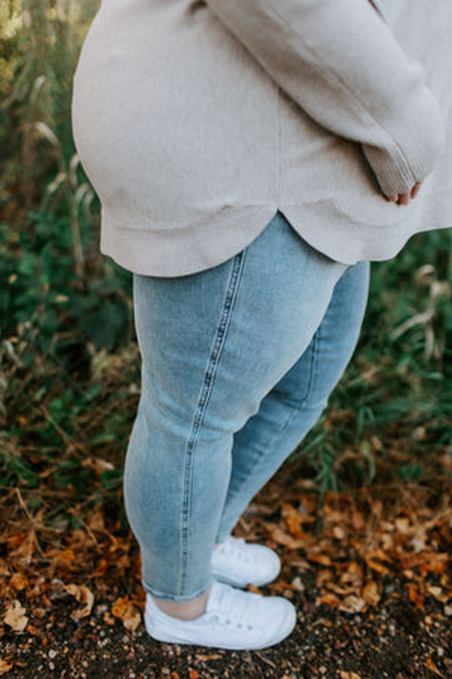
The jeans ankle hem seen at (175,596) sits 55.2 inches from the camera.
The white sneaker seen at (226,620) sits 59.2 inches from the camera.
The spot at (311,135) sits 40.6 inches from the camera.
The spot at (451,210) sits 47.2 inches from the camera.
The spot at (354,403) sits 77.4 inches from the camera.
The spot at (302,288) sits 43.3 inches from the camera.
